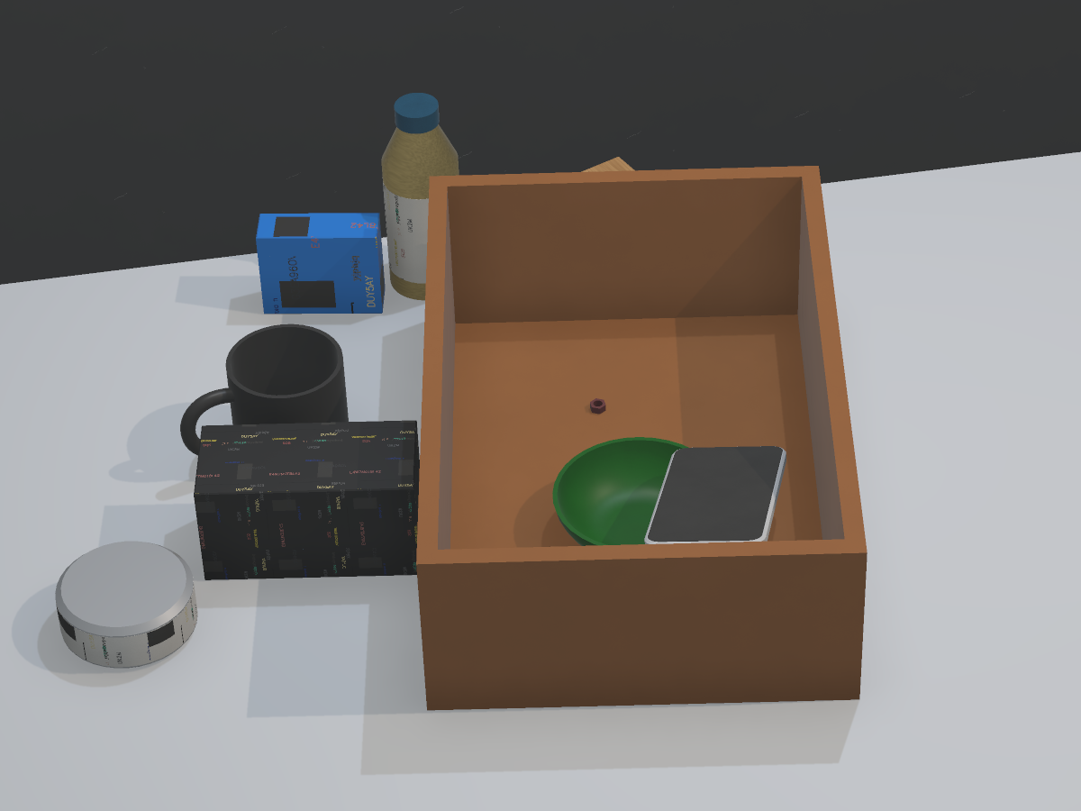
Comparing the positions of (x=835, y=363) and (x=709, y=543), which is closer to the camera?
(x=709, y=543)

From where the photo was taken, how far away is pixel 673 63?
102.65 inches

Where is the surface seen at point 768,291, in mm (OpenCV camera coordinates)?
(156, -78, 2176)

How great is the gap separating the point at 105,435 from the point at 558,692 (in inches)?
15.65

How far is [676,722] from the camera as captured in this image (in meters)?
1.90

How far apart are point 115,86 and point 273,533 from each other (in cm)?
66.8

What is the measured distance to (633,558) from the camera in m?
1.83

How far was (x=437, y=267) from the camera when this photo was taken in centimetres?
205.0

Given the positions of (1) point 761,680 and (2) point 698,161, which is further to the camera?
(2) point 698,161

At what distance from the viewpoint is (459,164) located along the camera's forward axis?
8.650ft

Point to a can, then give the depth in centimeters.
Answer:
(126, 605), 194.0 centimeters

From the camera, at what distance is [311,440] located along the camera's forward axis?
199.4 centimetres

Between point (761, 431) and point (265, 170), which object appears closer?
point (761, 431)

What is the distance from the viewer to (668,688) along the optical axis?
1902 millimetres

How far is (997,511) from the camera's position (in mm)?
2034

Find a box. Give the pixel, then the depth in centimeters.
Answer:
[321,263], 218.0 centimeters

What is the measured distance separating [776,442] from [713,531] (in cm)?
20.1

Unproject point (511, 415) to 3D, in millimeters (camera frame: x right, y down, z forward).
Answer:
(-19, 7, 2115)

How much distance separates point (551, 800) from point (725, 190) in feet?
1.55
